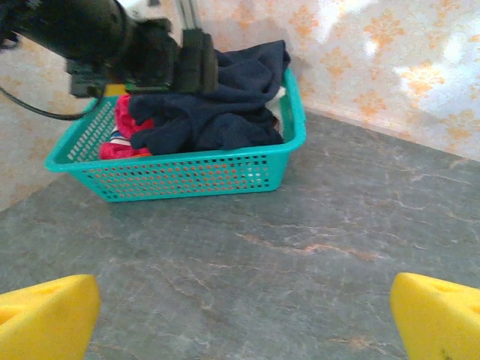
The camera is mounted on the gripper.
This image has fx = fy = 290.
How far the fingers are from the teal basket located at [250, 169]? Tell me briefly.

Distance is 29.6 centimetres.

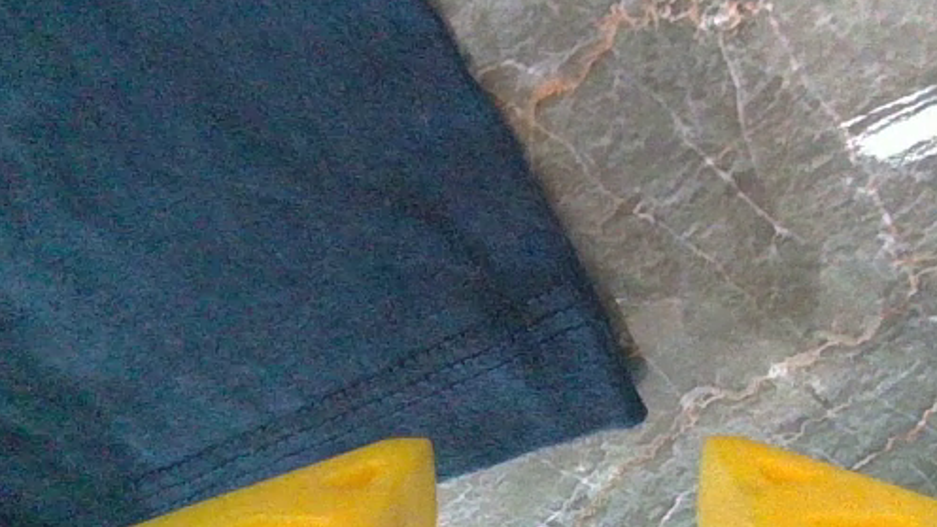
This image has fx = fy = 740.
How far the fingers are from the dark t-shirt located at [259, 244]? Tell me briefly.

Distance is 5.7 centimetres.

